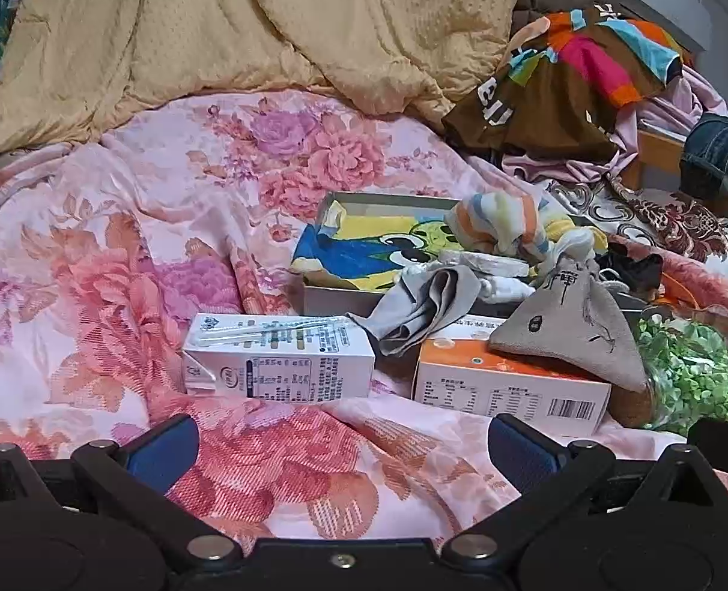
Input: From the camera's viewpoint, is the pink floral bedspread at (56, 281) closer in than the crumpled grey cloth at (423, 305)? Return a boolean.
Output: True
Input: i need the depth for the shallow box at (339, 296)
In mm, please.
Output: Around 357 mm.
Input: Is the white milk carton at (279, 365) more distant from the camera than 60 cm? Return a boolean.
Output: False
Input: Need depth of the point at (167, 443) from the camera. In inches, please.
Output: That's 4.3 in.
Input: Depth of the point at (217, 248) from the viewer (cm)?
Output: That's 43.1 cm.
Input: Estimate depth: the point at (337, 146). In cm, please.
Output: 75.2 cm, roughly.
